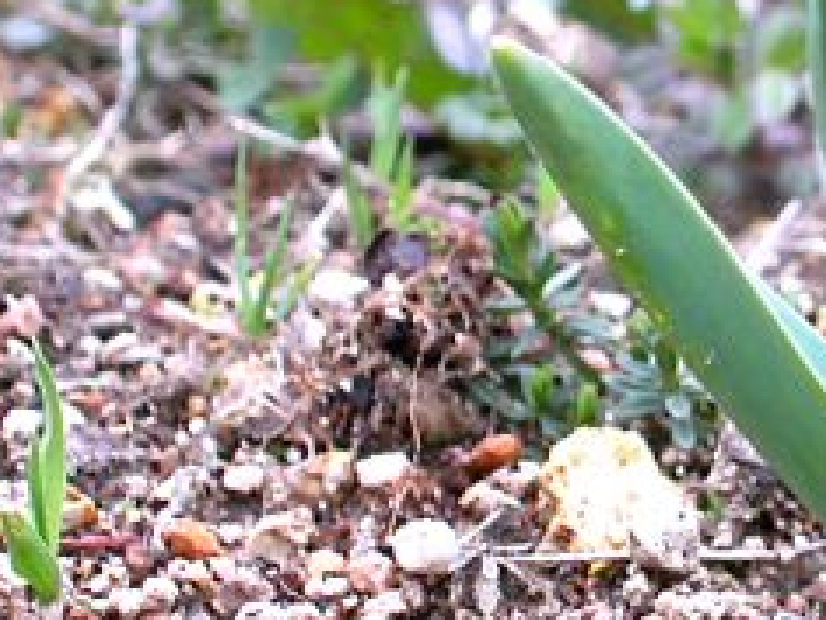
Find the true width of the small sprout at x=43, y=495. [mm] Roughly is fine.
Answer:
8 millimeters
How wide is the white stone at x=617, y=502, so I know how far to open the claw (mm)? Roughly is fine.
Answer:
16 millimeters
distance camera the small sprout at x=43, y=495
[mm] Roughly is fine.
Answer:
463 millimeters
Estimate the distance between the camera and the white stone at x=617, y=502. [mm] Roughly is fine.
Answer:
516 millimeters
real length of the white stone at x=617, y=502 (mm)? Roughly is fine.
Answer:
23 millimeters
